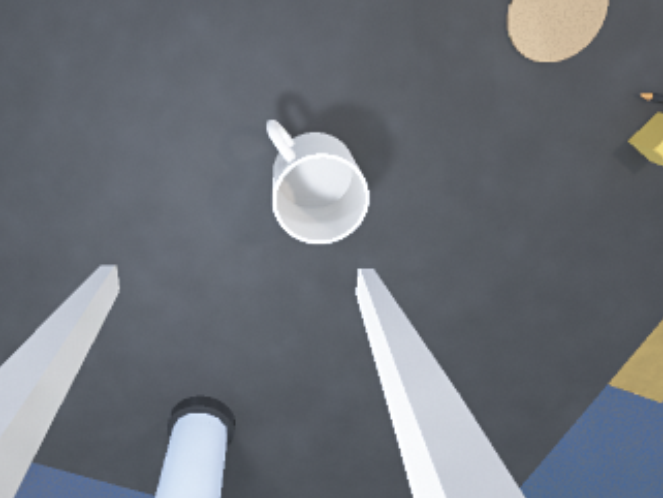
distance from camera to the coaster at column 556, row 9 = 442 millimetres.
which nearer point column 300, row 321 or point column 310, row 81 = Point column 310, row 81.
spatial distance the mug at column 317, row 187 to point column 317, row 344 = 211 millimetres.
